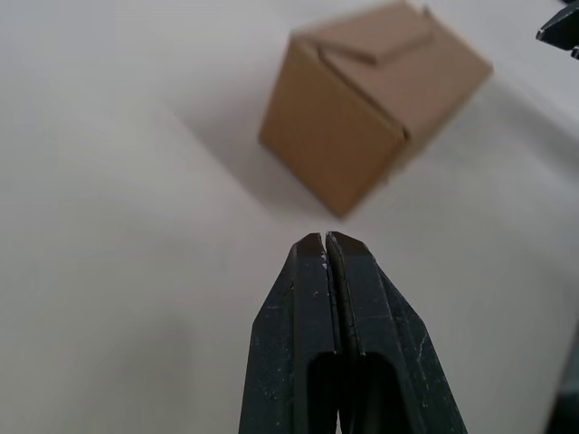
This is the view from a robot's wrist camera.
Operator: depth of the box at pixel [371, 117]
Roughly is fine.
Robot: 15 centimeters
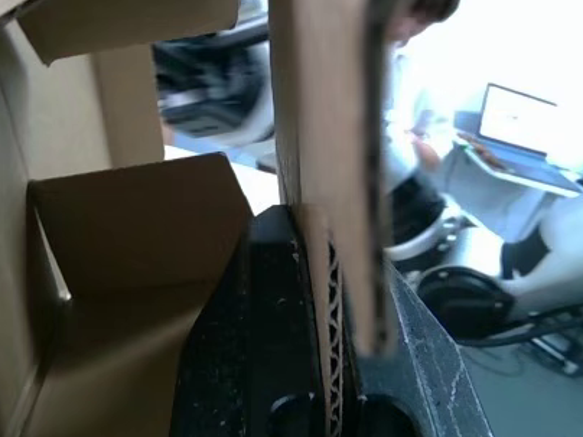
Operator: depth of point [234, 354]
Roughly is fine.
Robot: 7 centimeters
